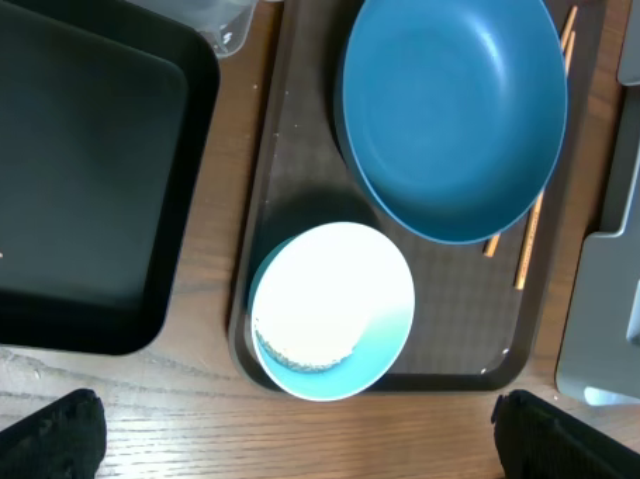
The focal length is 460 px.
Query: Find the left/right offset of the black tray @ [31, 103] relative to the tips of the gripper. Answer in centimetres. Tell me briefly.
Result: About 14.9 cm to the left, I think.
Query: By how much should the gripper move forward to bring its tips level with the black tray @ [31, 103], in centimetres? Tell me briefly.
Result: The black tray @ [31, 103]: 19.3 cm.
